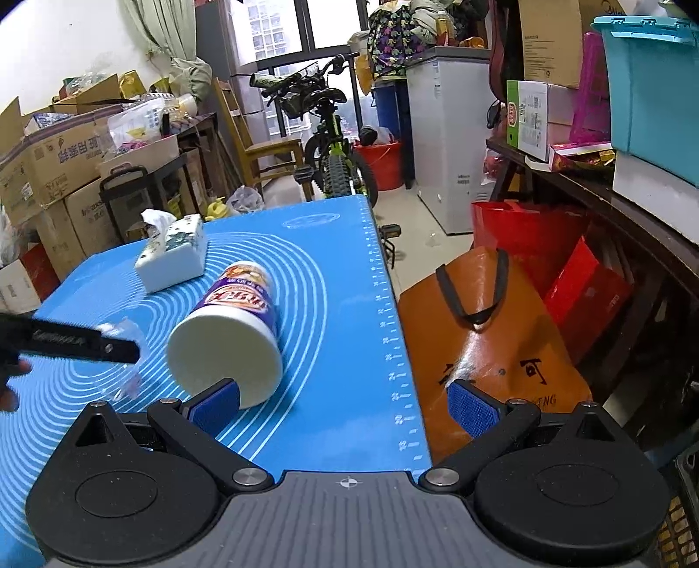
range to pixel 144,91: 129 cm.
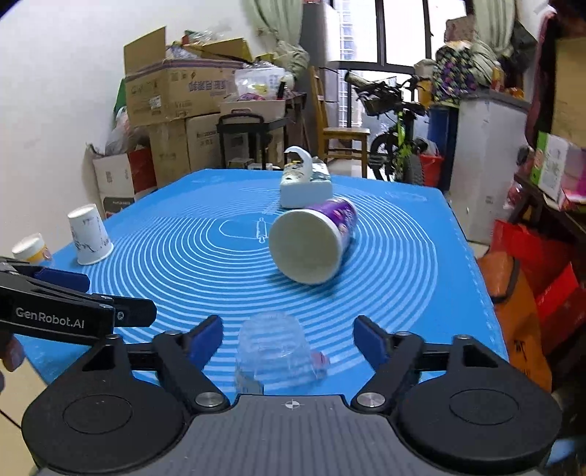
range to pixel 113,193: 110 cm.
